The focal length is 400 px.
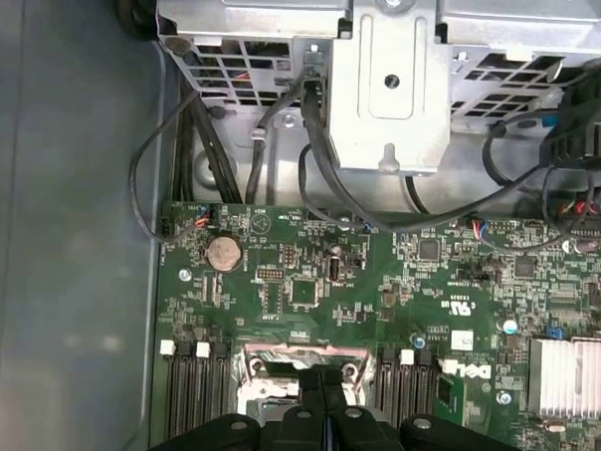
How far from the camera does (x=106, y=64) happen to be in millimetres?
170

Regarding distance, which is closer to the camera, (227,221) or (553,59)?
(553,59)

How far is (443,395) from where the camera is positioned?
0.219 meters

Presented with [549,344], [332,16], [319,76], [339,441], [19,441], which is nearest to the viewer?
[339,441]

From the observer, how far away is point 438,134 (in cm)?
15.9

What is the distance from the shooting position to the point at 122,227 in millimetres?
193

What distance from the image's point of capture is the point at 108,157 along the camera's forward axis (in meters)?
0.177

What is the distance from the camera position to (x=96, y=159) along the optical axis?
0.540 ft

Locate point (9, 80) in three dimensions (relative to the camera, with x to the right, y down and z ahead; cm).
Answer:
(-8.3, -4.1, 11.1)

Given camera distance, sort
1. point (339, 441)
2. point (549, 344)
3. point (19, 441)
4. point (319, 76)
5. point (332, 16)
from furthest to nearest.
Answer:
point (549, 344) → point (319, 76) → point (332, 16) → point (19, 441) → point (339, 441)

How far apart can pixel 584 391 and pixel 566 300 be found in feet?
0.172

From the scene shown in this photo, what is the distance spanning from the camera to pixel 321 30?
0.163 m

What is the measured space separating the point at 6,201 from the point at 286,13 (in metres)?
0.124

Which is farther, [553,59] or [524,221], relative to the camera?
[524,221]

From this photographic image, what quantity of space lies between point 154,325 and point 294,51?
0.173 m

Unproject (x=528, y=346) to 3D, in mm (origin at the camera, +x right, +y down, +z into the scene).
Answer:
(137, 73, 236)

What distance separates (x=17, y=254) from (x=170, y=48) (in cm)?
10.7

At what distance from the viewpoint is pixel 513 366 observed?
235mm

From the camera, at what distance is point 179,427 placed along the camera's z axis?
23.1 centimetres

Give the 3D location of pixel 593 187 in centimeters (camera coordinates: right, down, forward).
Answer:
(16.9, -2.2, 22.8)

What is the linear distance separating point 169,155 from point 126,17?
0.088 m

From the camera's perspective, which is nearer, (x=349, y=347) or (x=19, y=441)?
(x=19, y=441)

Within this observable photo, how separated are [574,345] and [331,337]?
0.141 meters
